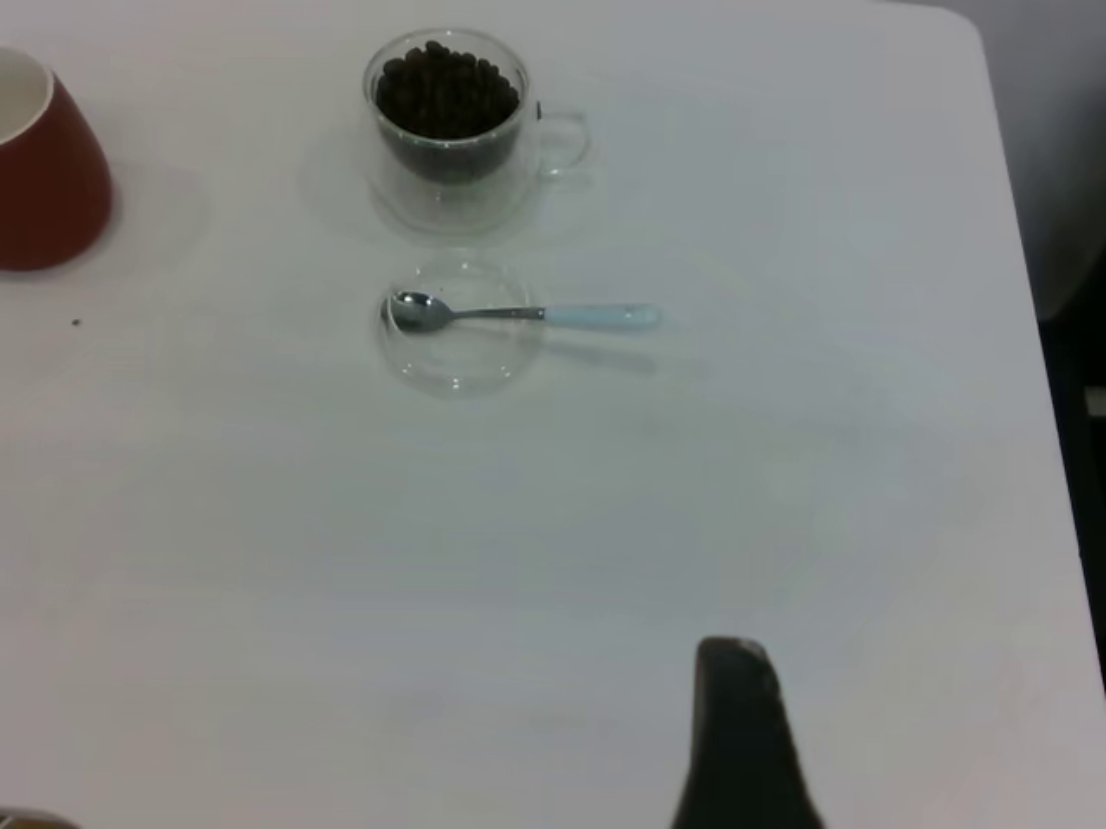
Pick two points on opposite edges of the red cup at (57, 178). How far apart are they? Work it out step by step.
Real size: about 9.9 cm
Edge pixels: (57, 76), (57, 265)
Size in the image = 265 - 76 = 189 px
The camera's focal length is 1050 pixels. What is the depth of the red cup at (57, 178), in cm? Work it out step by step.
Depth = focal length * real size / size in the image = 1050 * 9.9 / 189 = 55.0 cm
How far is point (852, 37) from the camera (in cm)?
68.4
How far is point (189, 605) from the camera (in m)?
0.476
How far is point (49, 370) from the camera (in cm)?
53.2
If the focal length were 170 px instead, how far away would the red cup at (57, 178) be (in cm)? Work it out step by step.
Depth = focal length * real size / size in the image = 170 * 9.9 / 189 = 8.9 cm
